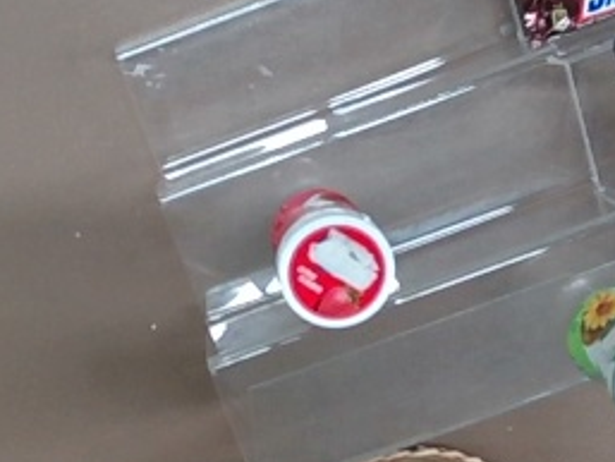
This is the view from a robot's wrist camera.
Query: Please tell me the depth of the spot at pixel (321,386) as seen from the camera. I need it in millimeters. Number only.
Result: 491
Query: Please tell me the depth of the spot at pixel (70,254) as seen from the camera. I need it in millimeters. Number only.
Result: 587
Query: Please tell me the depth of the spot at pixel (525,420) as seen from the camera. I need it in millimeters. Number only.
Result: 631
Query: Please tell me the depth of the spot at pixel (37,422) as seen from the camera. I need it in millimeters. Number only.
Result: 608
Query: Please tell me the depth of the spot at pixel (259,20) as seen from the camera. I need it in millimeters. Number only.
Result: 558
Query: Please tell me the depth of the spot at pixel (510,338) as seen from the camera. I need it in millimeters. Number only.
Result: 499
